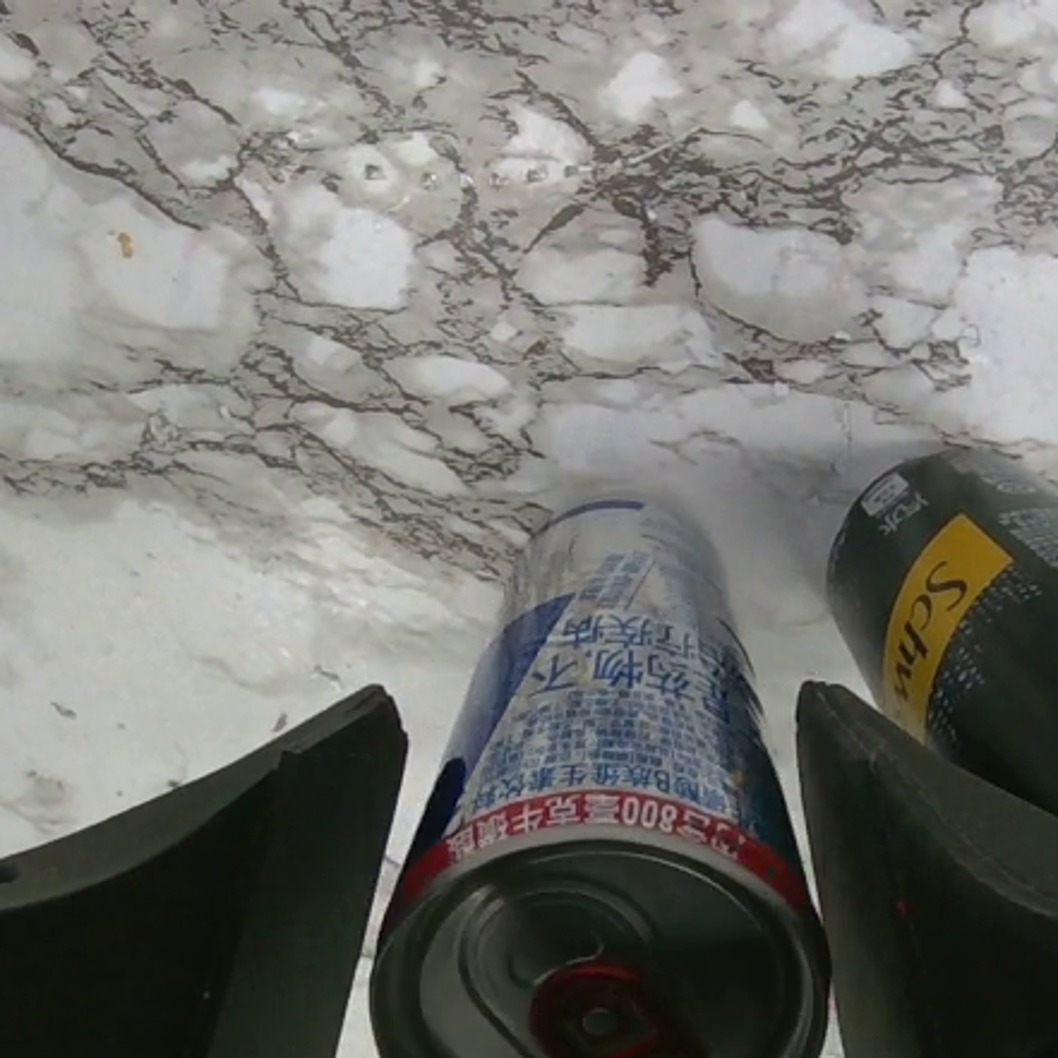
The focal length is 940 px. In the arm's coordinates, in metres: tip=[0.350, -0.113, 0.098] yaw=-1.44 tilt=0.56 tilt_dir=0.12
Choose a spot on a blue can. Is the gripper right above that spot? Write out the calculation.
Blue can: at (598, 972)
Where the gripper would land: (596, 705)
Error right in the image ≈ 0.001 m
Error up in the image ≈ -0.006 m
Image right, in the arm's axes = (cos(yaw), sin(yaw)) = (cos(-1.44), sin(-1.44)) = (0.130, -0.991)
Image up, in the arm's axes = (-sin(yaw), cos(yaw)) = (0.991, 0.130)
Move = error right · image right + error up · image up = 0.001 · (0.130, -0.991) + (-0.006) · (0.991, 0.130) = (-0.006, -0.002) m
New position = tip + move = (0.350, -0.113) + (-0.006, -0.002) = (0.344, -0.115) m
Length of the move = √((-0.006)² + (-0.002)²) = 0.006 m
Lined up (within 0.02 m)? 0.006 < 0.02, so yes
